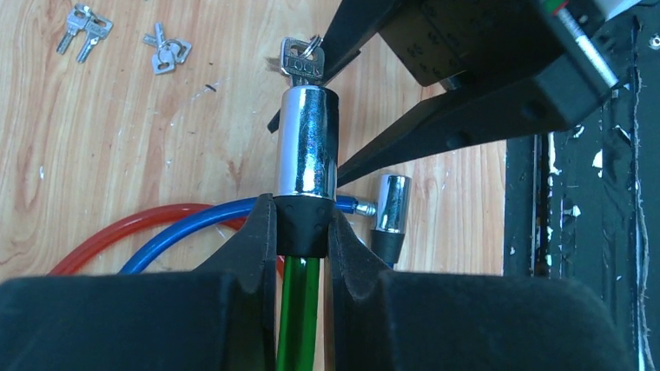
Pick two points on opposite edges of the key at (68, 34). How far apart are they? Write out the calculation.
True span ≈ 4.4 cm
Edge pixels: (58, 52), (85, 5)
Span in the image = √((85 - 58)² + (52 - 5)²) = 54 px
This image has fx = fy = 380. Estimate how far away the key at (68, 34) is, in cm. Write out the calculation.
Depth = focal length × true span / span in the image = 380 × 4.4 / 54 = 31.0 cm
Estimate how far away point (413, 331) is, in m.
0.032
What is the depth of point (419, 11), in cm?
14.9
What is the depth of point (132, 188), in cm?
28.1
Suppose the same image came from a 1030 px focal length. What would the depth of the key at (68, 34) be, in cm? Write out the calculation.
Depth = focal length × true span / span in the image = 1030 × 4.4 / 54 = 83.9 cm
